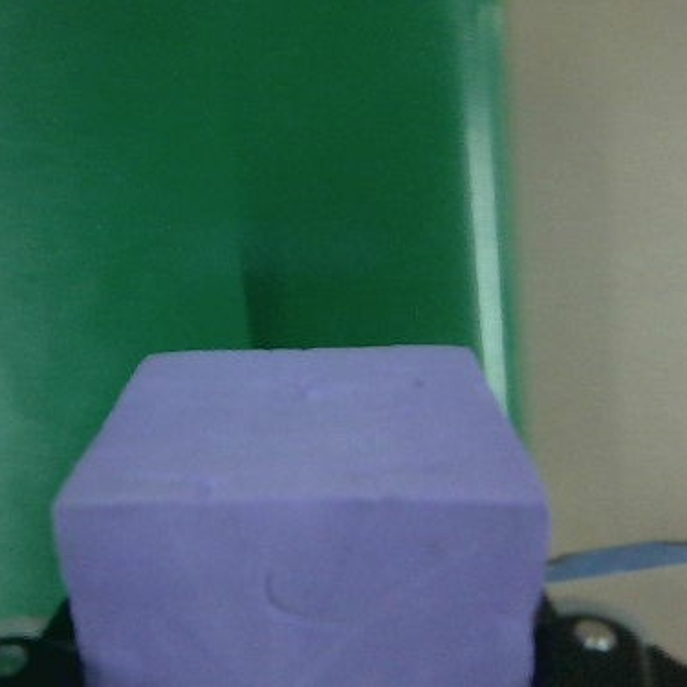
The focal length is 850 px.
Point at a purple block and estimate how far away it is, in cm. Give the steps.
Location: (303, 524)
Opposite edges: (54, 516), (548, 516)
Apparent size = 548 - 54 = 494 px
Physical size ~ 6.4 cm
Depth = focal length * physical size / apparent size = 850 * 6.4 / 494 = 11.0 cm
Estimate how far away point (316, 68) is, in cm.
17.8
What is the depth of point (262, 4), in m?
0.175
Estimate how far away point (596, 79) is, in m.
0.249
